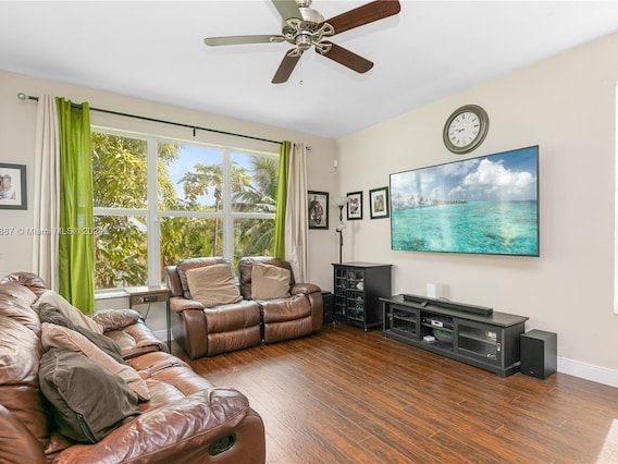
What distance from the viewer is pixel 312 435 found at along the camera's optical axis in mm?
2054

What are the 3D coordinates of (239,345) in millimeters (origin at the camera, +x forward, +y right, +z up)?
(3547, -733, -1210)

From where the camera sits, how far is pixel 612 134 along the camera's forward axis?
2.60 m

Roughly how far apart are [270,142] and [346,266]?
206 centimetres

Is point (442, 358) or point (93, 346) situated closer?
point (93, 346)

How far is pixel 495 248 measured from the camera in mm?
3237

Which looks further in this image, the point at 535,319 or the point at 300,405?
the point at 535,319

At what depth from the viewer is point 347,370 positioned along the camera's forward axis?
301 cm

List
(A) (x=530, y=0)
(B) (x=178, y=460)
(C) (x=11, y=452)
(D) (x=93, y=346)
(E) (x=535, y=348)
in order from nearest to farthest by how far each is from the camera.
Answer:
(C) (x=11, y=452)
(B) (x=178, y=460)
(D) (x=93, y=346)
(A) (x=530, y=0)
(E) (x=535, y=348)

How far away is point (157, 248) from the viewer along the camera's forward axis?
401 centimetres

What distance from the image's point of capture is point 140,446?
1.09m

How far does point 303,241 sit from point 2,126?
3.43m

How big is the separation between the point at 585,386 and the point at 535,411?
2.38 feet

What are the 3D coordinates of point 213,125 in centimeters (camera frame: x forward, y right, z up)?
(432, -123, 137)

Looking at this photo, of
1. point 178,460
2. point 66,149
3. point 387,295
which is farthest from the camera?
point 387,295

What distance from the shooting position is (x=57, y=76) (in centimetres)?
325

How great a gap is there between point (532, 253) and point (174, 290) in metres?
3.64

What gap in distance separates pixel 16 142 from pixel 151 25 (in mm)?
1885

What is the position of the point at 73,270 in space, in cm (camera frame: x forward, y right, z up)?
(332, -233, -38)

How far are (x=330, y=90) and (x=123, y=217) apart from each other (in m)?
2.74

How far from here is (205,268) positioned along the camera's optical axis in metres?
3.89

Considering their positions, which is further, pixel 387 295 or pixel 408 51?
pixel 387 295

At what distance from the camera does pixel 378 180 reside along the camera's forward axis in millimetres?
4697
